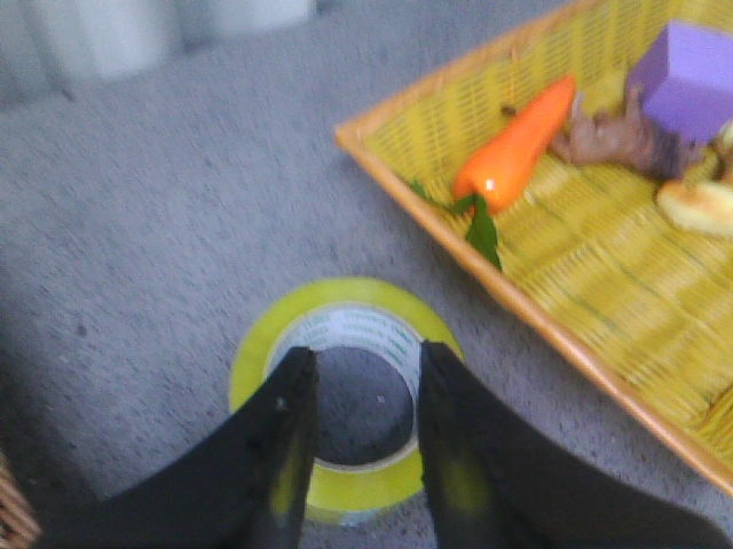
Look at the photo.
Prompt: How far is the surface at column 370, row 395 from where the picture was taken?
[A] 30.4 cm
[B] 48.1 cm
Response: A

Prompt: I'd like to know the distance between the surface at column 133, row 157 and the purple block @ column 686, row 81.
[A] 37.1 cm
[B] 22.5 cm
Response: A

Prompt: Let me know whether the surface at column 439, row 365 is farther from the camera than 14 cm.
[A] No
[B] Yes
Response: A

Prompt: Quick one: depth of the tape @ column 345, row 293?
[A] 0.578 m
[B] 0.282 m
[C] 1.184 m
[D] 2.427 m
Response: B

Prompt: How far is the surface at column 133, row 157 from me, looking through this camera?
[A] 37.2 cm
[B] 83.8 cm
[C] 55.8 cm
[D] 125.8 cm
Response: A

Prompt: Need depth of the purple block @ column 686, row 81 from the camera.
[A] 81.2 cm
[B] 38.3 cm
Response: B

